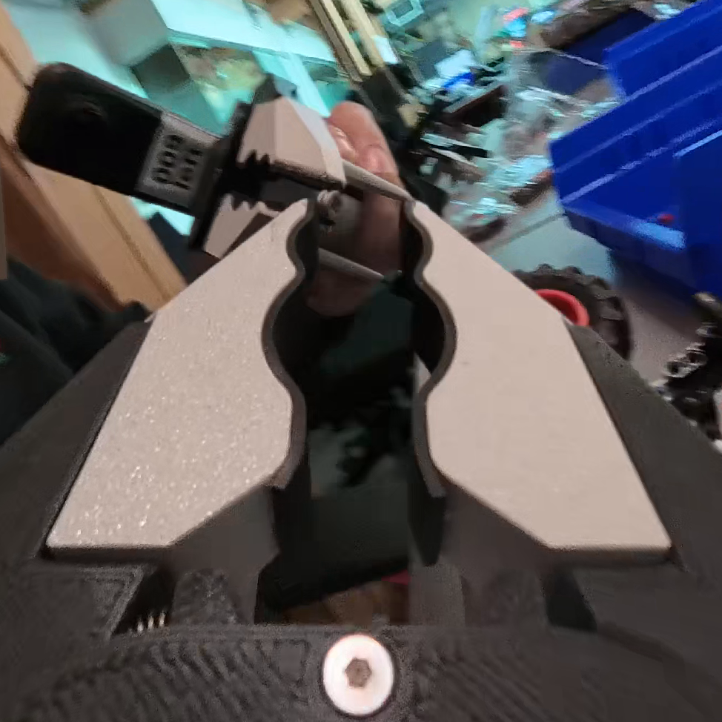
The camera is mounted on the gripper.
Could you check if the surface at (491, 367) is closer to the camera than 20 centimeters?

yes

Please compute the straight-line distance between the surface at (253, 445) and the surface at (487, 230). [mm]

It comes to 701 millimeters.

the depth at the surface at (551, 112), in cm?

The depth is 84.7 centimeters.

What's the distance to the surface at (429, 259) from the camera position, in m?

Approximately 0.107 meters.

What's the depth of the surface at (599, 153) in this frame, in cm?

Roughly 48.8 centimeters from the viewpoint.

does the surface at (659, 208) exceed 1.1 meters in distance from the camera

no

